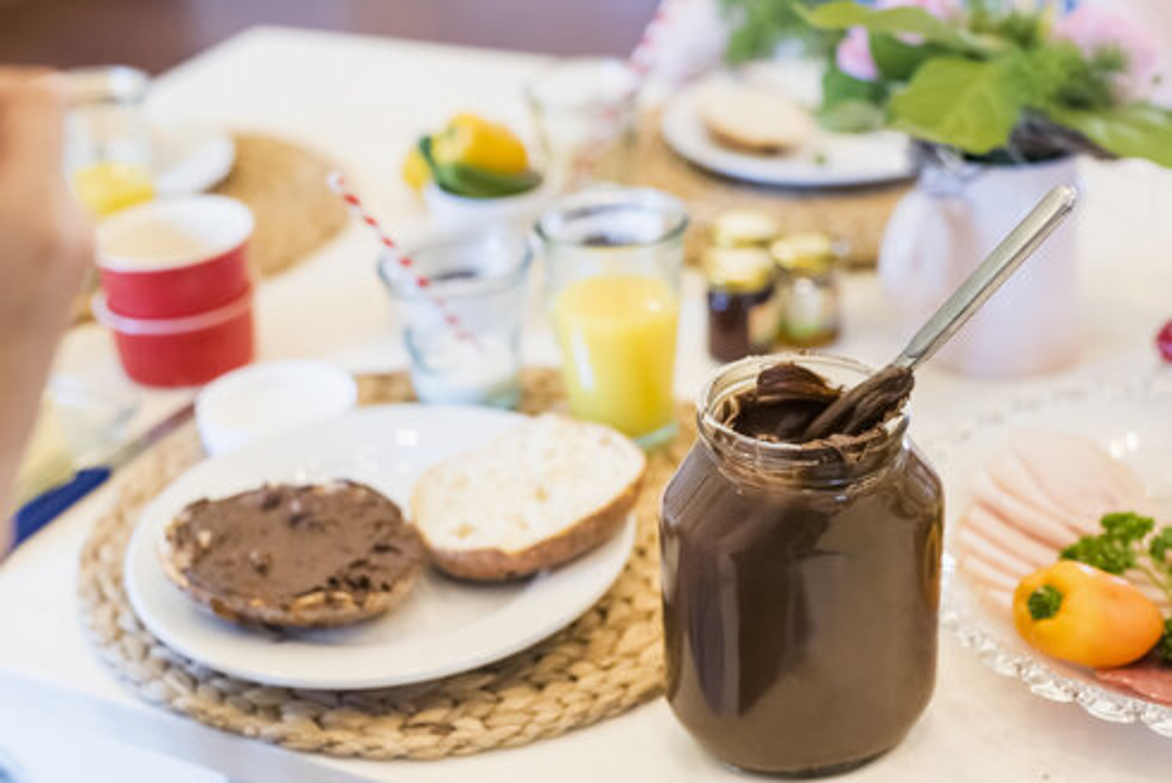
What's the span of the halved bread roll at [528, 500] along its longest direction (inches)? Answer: A ruler laid along the halved bread roll at [528, 500] would read about 4.6 in.
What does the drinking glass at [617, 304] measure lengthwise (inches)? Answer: Measured along its longest side, the drinking glass at [617, 304] is about 5.4 in.
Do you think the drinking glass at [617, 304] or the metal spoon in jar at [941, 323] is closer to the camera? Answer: Of the drinking glass at [617, 304] and the metal spoon in jar at [941, 323], the camera is closer to the metal spoon in jar.
